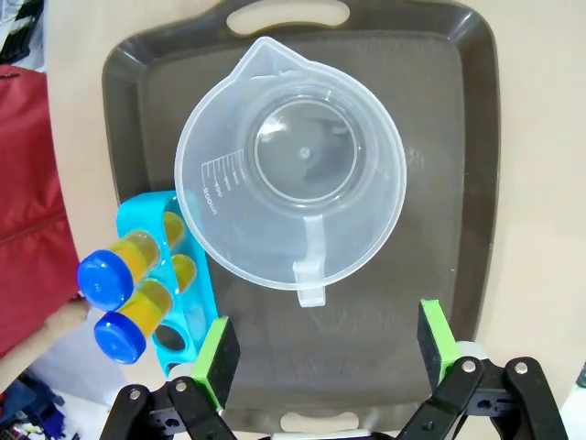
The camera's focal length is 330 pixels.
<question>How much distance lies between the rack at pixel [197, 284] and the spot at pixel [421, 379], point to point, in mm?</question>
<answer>Somewhere around 239 mm.</answer>
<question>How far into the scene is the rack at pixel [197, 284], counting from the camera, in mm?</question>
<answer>The depth is 258 mm.</answer>
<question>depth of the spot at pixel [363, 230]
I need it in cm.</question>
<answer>Estimated at 15.8 cm.</answer>
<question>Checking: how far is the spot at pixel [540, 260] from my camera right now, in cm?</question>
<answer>I'd estimate 25.1 cm.</answer>
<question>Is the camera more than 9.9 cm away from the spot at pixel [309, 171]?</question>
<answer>Yes.</answer>
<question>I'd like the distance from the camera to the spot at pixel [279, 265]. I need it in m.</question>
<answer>Estimated at 0.154 m.</answer>
